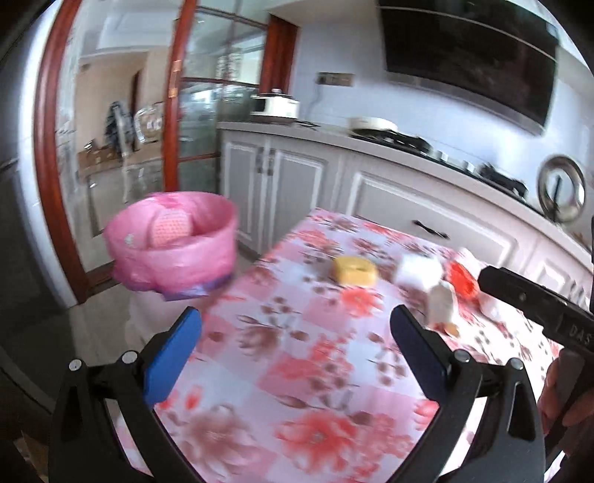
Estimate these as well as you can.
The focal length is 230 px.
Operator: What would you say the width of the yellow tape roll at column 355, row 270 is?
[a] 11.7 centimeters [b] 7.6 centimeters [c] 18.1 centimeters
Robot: b
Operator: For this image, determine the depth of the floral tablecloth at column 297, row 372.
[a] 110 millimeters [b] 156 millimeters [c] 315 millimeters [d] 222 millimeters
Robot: d
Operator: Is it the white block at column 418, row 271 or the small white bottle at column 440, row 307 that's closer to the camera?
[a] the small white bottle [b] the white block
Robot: a
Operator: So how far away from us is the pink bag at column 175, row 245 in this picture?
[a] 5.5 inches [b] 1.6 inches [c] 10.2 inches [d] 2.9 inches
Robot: c
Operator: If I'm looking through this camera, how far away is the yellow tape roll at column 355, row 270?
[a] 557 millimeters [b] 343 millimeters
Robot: b
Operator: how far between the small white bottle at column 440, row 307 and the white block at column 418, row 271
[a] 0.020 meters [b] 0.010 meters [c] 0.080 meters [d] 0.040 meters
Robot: c
